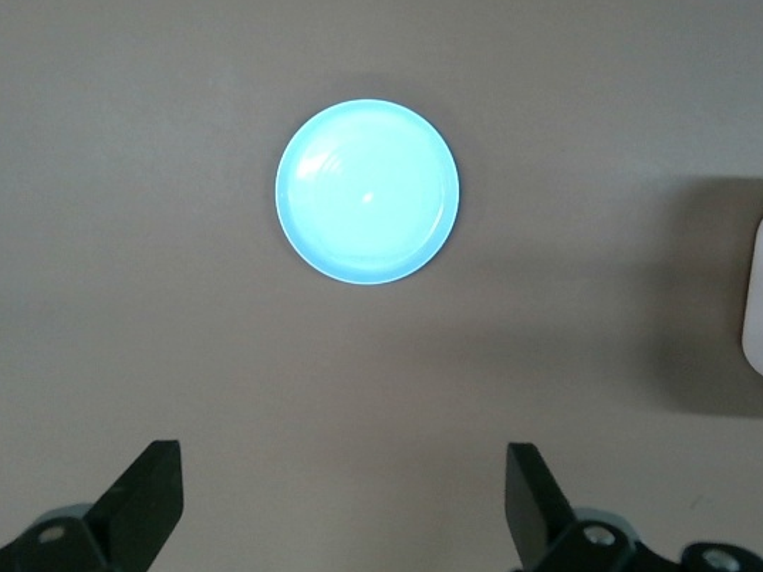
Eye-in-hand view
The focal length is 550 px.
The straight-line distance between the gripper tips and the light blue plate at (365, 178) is forty-three centimetres.
